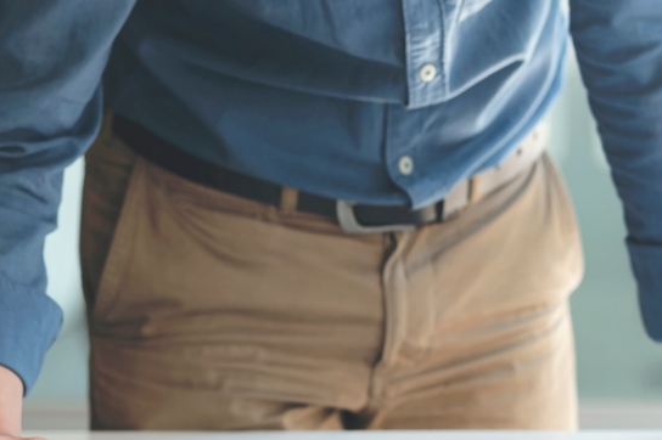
From the look of it, the khaki trousers are 1.41 m from the camera.
